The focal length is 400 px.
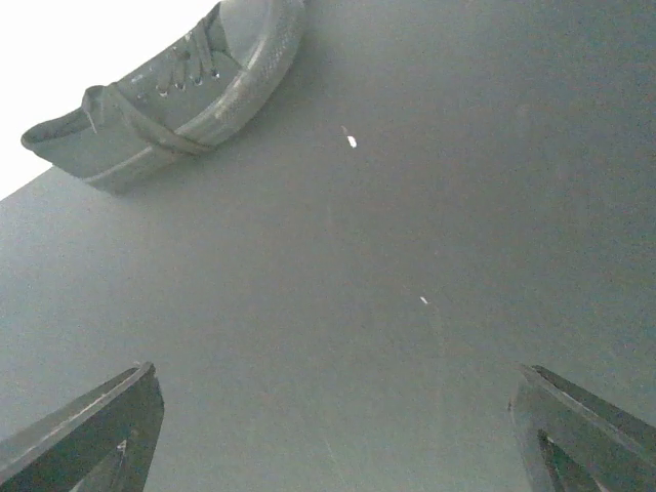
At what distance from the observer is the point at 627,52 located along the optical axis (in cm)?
19.2

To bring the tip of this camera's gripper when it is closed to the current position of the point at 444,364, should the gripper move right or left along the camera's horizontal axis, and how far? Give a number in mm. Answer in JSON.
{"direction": "right", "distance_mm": 56}

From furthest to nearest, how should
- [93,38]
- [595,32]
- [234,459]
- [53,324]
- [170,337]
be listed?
[53,324] → [93,38] → [170,337] → [234,459] → [595,32]

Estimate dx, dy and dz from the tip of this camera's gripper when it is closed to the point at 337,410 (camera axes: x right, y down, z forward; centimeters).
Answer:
(0.5, 5.5, 12.0)

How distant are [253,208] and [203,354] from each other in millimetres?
105

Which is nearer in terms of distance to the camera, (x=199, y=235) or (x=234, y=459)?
(x=234, y=459)

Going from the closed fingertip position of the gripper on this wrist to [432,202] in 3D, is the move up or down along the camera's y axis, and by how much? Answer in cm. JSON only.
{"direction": "up", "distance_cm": 5.8}

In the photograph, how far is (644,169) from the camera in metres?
0.176

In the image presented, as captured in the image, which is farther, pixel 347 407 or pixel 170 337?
pixel 170 337

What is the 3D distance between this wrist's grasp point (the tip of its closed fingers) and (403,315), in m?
0.123

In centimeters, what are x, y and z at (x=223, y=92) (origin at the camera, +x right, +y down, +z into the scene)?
(-7.0, -10.9, 28.2)

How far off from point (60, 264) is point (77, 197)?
0.069m

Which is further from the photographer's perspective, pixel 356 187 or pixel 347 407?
pixel 356 187

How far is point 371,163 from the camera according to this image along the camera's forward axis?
245mm

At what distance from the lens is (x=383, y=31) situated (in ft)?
0.872

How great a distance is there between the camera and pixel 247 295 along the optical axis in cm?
26.4

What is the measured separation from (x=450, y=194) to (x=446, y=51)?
9.2 cm

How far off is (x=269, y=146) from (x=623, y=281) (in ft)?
0.734

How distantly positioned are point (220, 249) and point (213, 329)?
5.6 cm

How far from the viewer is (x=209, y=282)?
0.930ft

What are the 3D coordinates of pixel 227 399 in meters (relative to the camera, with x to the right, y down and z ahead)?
(-0.061, 0.096, 0.252)

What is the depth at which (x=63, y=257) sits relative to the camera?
38.2 centimetres

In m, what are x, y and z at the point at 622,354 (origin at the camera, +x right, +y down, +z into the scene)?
(0.123, 0.044, 0.164)

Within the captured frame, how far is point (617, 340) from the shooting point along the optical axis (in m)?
0.166

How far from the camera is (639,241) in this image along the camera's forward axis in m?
0.171

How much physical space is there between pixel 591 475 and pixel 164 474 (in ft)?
0.883

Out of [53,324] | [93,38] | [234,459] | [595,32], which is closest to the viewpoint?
[595,32]
